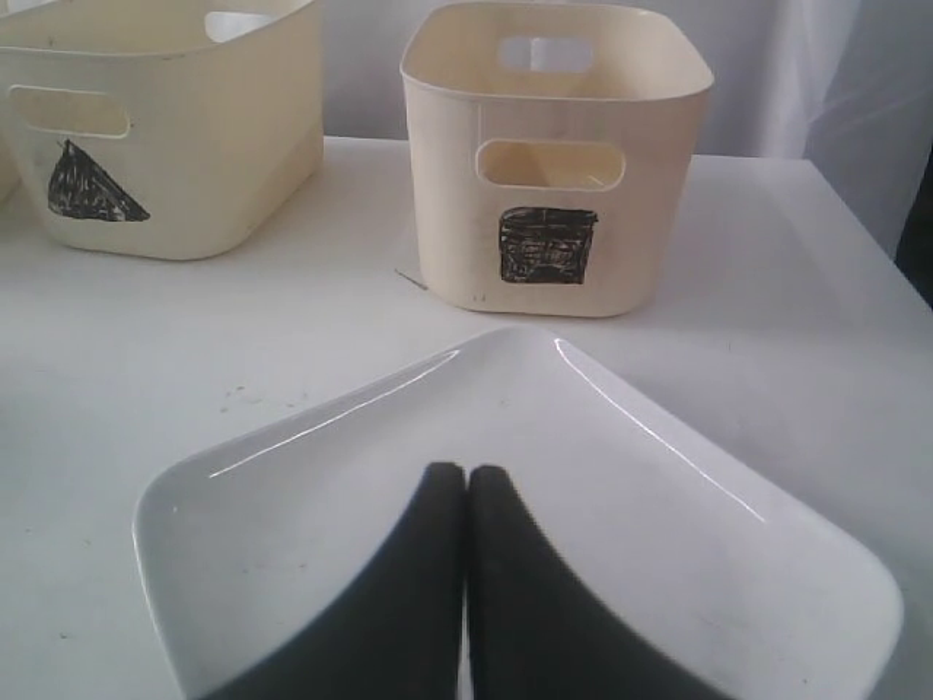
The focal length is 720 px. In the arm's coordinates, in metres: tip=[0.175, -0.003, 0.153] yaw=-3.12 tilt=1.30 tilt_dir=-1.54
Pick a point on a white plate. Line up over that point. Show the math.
White plate: pixel (290, 495)
Going straight down, the gripper lands: below the image
Gap right in the image ≈ -0.082 m
Gap up in the image ≈ 0.150 m
Image right, in the arm's axes = (cos(yaw), sin(yaw)) = (cos(-3.12), sin(-3.12)) = (-1.000, -0.022)
Image up, in the arm's axes = (-sin(yaw), cos(yaw)) = (0.022, -1.000)
Move = gap right × image right + gap up × image up = -0.082 × (-1.000, -0.022) + 0.150 × (0.022, -1.000) = (0.085, -0.148) m
Goal = tip + move = (0.175, -0.003) + (0.085, -0.148) = (0.260, -0.151) m
Distance to move = √(0.085² + (-0.148)²) = 0.171 m
Lined up to begin with (within 0.02 m)? 0.171 ≥ 0.02, so no
